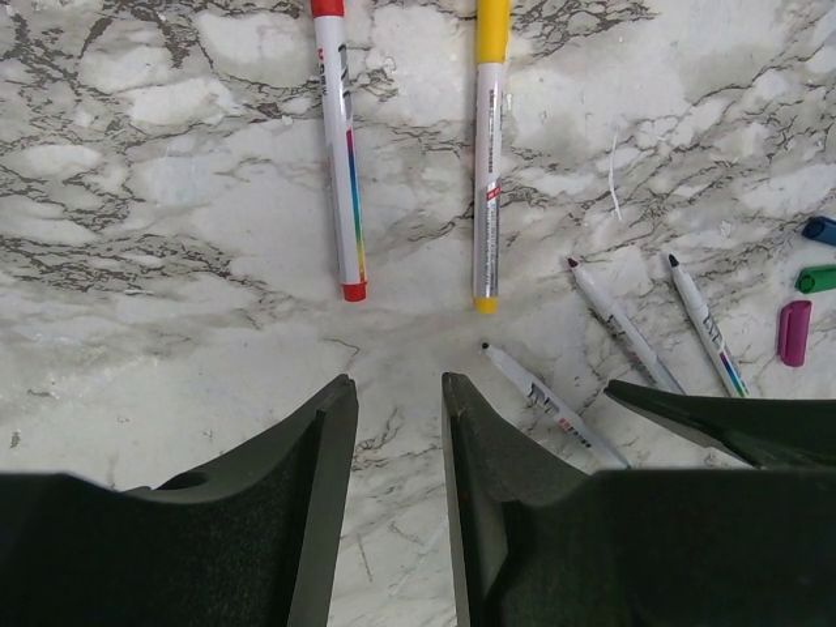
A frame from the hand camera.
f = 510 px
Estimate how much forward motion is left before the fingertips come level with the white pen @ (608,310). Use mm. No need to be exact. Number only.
80

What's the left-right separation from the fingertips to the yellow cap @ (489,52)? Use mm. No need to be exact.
right: 33

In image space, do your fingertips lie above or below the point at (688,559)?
above

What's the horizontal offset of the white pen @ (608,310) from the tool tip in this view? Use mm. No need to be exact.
right: 97

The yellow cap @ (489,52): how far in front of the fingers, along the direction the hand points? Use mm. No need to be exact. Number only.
117

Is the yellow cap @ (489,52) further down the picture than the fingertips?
no

